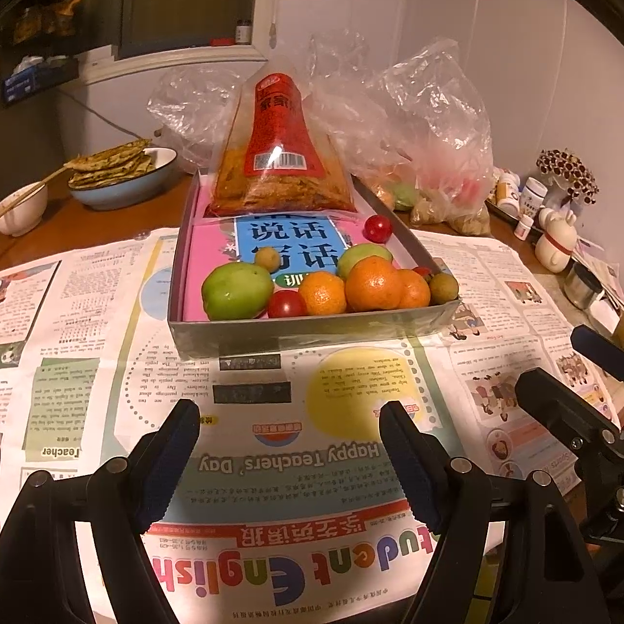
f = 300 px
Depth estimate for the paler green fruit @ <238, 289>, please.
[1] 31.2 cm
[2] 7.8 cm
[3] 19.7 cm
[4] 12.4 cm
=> 3
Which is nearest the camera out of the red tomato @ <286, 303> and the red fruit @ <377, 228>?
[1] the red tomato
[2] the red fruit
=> 1
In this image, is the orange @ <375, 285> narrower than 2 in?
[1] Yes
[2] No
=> 1
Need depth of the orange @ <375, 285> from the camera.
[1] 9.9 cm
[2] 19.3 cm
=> 2
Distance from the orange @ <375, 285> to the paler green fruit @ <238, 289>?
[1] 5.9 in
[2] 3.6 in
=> 2
